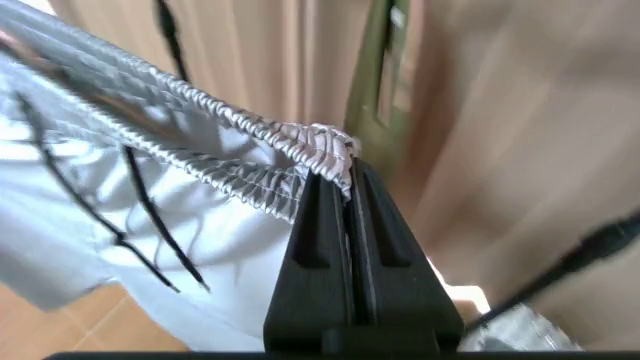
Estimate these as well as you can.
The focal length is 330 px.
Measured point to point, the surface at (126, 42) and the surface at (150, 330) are 95.1 centimetres apart.
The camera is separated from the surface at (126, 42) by 106.8 centimetres.
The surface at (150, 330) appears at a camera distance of 102.4 centimetres.
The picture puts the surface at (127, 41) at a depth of 106.0 centimetres.
